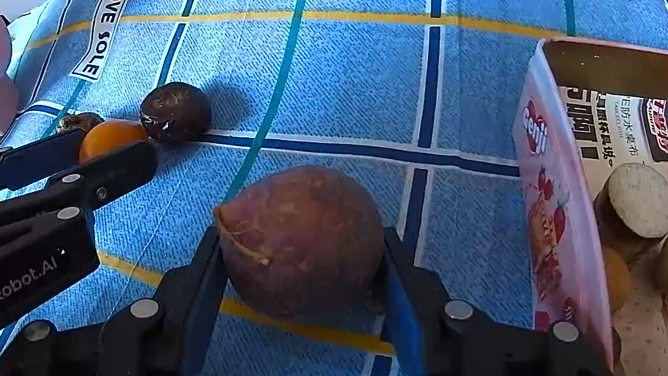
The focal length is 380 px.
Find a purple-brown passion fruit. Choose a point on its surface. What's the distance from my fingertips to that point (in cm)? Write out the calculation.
Where the fingertips would meet: pixel (300, 242), depth ≈ 12.9 cm
Purple-brown passion fruit: pixel (303, 238), depth ≈ 9.1 cm
Forward = object depth − fingertip depth = 9.1 − 12.9 = -3.8 cm
Right of the fingertips ≈ 0.0 cm
Down from the fingertips ≈ -1.2 cm
Distance = √(forward² + right² + down²) = √((-3.8)² + 0.0² + (-1.2)²) = 4.0 cm
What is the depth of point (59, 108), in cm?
23.4
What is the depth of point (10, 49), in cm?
21.6
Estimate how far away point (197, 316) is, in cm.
7.6
